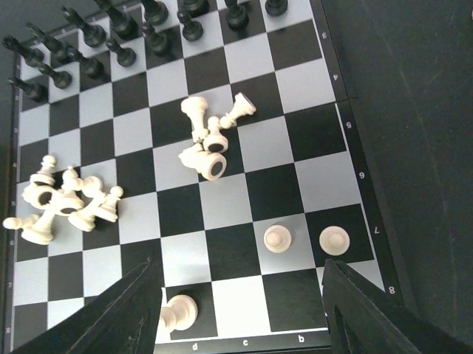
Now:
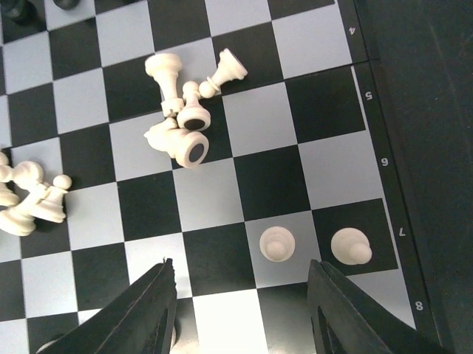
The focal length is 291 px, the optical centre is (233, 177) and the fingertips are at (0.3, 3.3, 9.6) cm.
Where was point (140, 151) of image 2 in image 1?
[175, 168]
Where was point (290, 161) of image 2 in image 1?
[288, 175]
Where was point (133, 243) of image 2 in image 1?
[167, 238]
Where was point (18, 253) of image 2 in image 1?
[80, 246]
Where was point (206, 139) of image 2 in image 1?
[224, 159]
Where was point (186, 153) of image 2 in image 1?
[209, 169]
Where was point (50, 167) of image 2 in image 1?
[108, 181]
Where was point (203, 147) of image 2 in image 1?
[222, 165]
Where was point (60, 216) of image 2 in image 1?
[114, 217]
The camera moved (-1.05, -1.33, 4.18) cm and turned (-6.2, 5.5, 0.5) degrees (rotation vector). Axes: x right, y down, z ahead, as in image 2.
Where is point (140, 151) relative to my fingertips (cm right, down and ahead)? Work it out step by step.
Match in image 1: (175, 168)
Lens distortion: small
Without the rotation = (175, 168) rotated by (6.2, -5.5, -0.5) degrees = (144, 136)
Parallax in y = 136 - 151 = -15 px
Pixels from centre = 136 - 177 = -41 px
Depth = (focal length · move down - pixels from centre · move ahead) / parallax = (291 · (-1.33) - (-41) · 4.18) / (-15) = (-387.03 - (-171.38)) / (-15) = -215.65 / (-15) = 14.4 cm
Right of the camera = (x - centre x) · depth / focal length = (140 - 233) · 14.4 / 291 = -4.6 cm
Down from the camera = (y - centre y) · depth / focal length = (151 - 177) · 14.4 / 291 = -1.3 cm
Offset = (right, down, depth) - fingertips = (-4.6, -1.3, 14.4) - (0.3, 3.3, 9.6) = (-4.9, -4.6, 4.8) cm
Would the fingertips close on that exact spot? no
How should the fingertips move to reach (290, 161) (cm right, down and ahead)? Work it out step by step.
Match in image 1: (288, 175)
Lens distortion: small
Without the rotation = (288, 175) rotated by (6.2, -5.5, -0.5) degrees = (260, 143)
Parallax in x = 260 - 290 = -30 px
Pixels from centre = 260 - 233 = 27 px
Depth = (focal length · move right - pixels from centre · move ahead) / parallax = (291 · (-1.05) - 27 · 4.18) / (-30) = (-305.55 - 112.86) / (-30) = -418.41 / (-30) = 13.9 cm
Right of the camera = (x - centre x) · depth / focal length = (290 - 233) · 13.9 / 291 = 2.7 cm
Down from the camera = (y - centre y) · depth / focal length = (161 - 177) · 13.9 / 291 = -0.8 cm
Offset = (right, down, depth) - fingertips = (2.7, -0.8, 13.9) - (0.3, 3.3, 9.6) = (2.4, -4.1, 4.3) cm
Would the fingertips close on that exact spot? no
